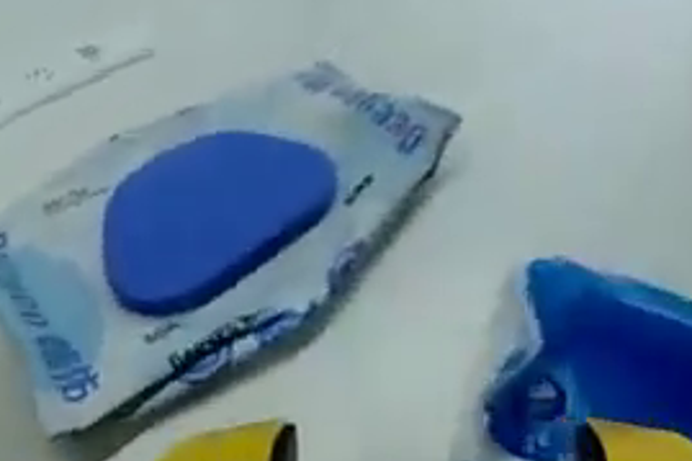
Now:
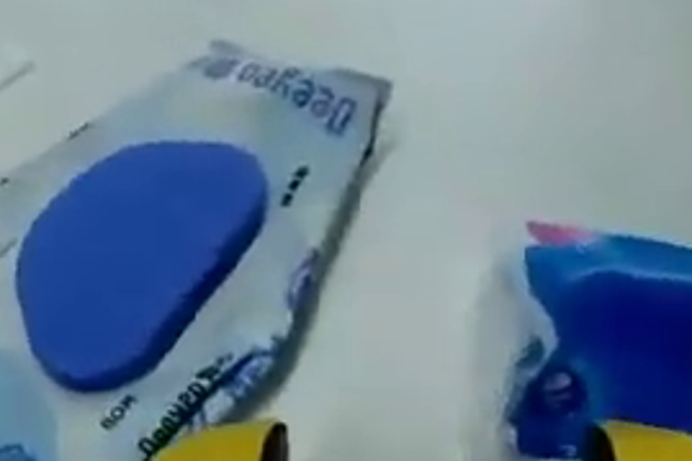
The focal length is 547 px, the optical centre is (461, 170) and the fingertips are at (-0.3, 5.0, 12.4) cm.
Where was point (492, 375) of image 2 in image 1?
[486, 374]
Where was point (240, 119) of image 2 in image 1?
[325, 127]
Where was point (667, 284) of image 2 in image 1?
[658, 319]
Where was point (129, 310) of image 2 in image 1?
[194, 256]
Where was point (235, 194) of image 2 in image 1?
[307, 186]
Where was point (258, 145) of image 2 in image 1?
[336, 151]
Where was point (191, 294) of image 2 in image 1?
[251, 254]
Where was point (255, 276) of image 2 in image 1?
[309, 253]
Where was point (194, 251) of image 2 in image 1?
[261, 221]
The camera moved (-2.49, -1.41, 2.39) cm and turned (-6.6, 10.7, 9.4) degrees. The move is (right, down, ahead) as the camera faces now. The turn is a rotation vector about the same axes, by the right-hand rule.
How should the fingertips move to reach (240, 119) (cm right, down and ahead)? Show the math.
Same point in image 1: (325, 127)
Lens distortion: too large to triangulate
Estimated depth ≈ 22.2 cm
Right of the camera ≈ -9.5 cm
Down from the camera ≈ -2.2 cm
Offset = (right, down, depth) − fingertips = (-9.5, -2.2, 22.2) − (-0.3, 5.0, 12.4) = (-9.2, -7.2, 9.8) cm
Is that point where the fingertips would close? no
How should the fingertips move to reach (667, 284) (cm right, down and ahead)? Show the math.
Same point in image 1: (658, 319)
Lens distortion: significant, but it mostly cancels in the depth
Without the rotation = (658, 319) rotated by (6.6, -10.7, -9.4) degrees = (561, 224)
Shift in x = 561 − 667 = -106 px
Pixels from centre = 561 − 461 = 100 px
Depth = (focal length × move right − pixels from centre × move ahead) ÷ shift = (547 × (-2.49) − 100 × 2.39) ÷ (-106) = (-1362.03 − 239) ÷ (-106) = -1601.03 ÷ (-106) = 15.1 cm
Right of the camera ≈ 6.1 cm
Down from the camera ≈ 3.4 cm
Offset = (right, down, depth) − fingertips = (6.1, 3.4, 15.1) − (-0.3, 5.0, 12.4) = (6.4, -1.6, 2.7) cm
Is that point where the fingertips would close? no
